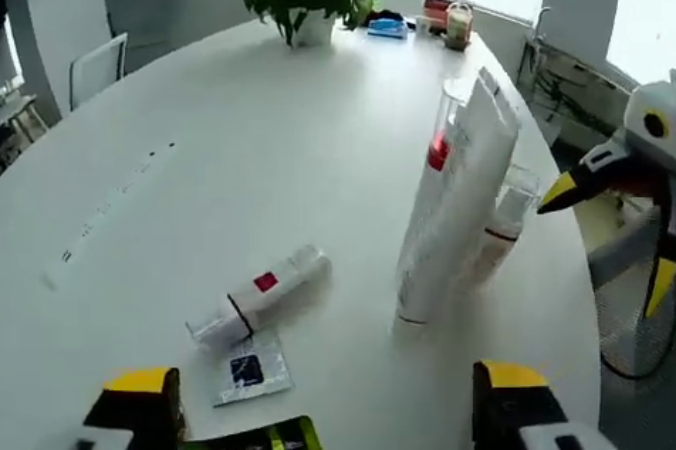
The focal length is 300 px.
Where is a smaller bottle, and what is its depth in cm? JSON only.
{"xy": [246, 310], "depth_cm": 20.3}
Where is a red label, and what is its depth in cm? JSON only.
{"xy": [264, 281], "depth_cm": 21.9}
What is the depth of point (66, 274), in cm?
25.2
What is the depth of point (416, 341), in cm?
21.4
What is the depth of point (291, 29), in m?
0.694
